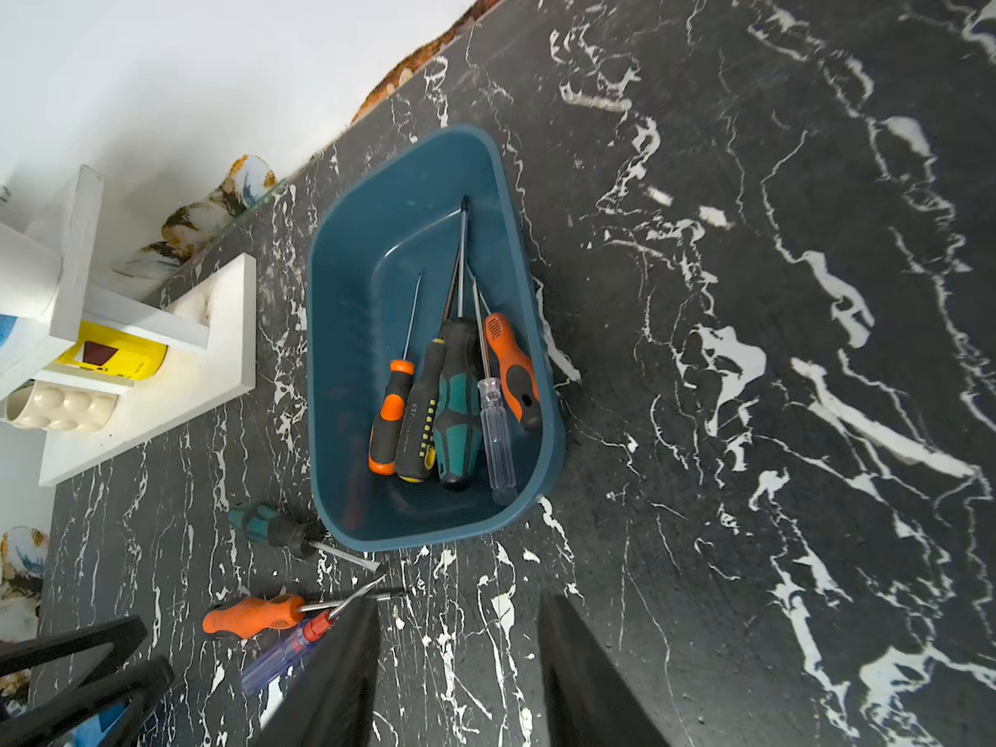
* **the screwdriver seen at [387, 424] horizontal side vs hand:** Left
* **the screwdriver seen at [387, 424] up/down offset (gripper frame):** 75 millimeters down
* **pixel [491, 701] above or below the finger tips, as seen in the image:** Below
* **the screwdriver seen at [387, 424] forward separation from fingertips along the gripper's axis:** 194 millimeters
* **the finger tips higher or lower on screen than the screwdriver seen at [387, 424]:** Lower
